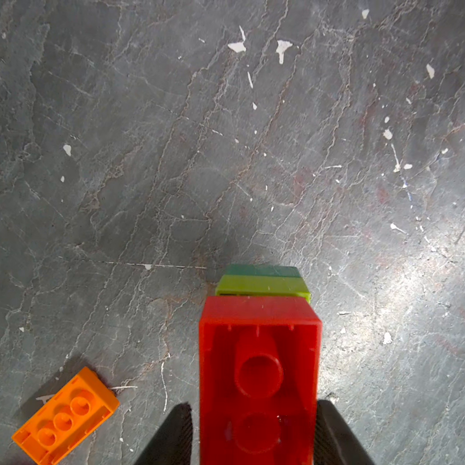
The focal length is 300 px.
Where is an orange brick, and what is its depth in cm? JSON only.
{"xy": [85, 403], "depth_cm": 19.1}
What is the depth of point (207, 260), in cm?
17.9
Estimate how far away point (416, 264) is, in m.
0.175
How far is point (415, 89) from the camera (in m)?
0.160
